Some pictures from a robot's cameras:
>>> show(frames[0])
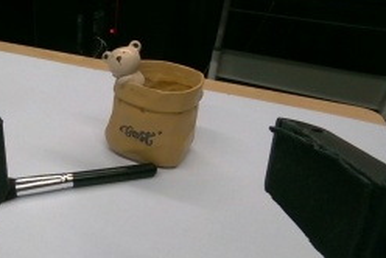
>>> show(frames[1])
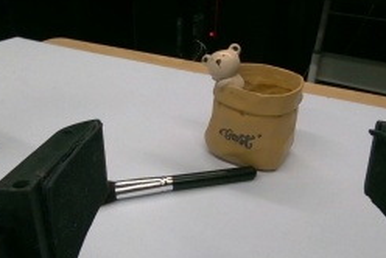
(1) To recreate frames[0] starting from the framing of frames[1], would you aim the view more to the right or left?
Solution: right
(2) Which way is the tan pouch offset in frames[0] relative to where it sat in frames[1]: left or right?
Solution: left
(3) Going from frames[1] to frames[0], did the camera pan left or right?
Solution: right
